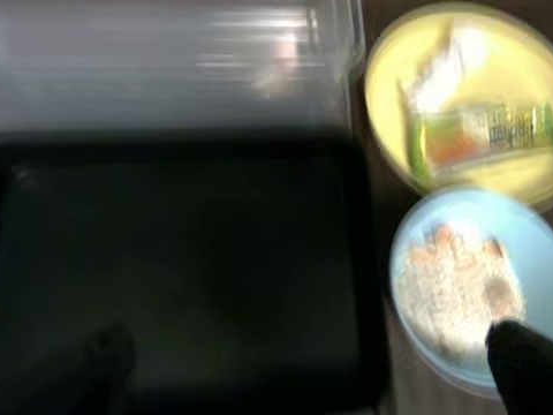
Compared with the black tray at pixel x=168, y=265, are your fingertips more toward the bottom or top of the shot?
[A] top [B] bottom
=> [B]
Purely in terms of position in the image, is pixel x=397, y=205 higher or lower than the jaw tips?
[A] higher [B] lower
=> [A]
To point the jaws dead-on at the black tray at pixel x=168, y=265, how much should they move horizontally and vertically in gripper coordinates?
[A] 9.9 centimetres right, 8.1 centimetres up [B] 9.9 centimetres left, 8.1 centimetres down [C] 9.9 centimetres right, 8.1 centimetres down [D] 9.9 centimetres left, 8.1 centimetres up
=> [B]
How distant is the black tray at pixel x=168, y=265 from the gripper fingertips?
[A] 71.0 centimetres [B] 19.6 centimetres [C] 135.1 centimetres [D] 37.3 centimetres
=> [B]
